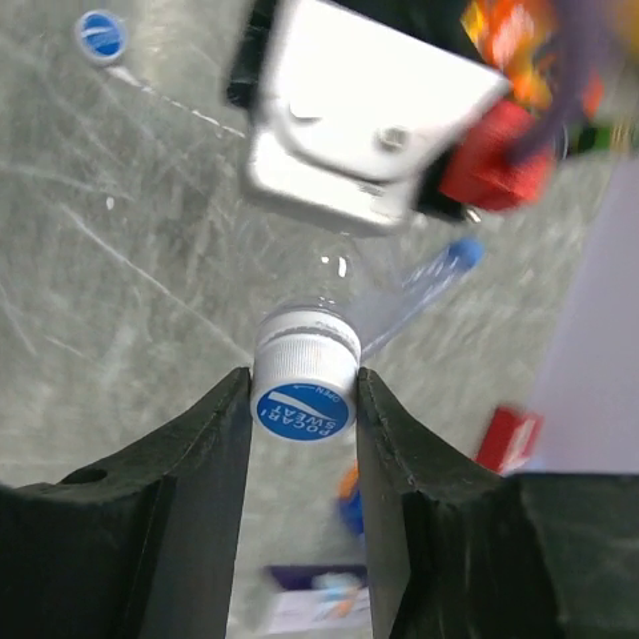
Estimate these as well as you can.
(1) Determine whether the green bottle at <623, 136> lies to the left or right of the gripper fingers in image coordinates.
Solution: Right
(2) Seen from the wrist camera, is moving the blue cap at <466, 249> toward the green bottle at <623, 136> a move to the right or to the left?
Solution: Right
(3) When the blue cap at <466, 249> is moved to the green bottle at <623, 136>, is the motion up or down in the image?
Solution: Up
(4) Would going 200 millimetres forward leave the gripper's fingertips short of the blue cap at <466, 249>? Reply YES or NO.
Solution: YES
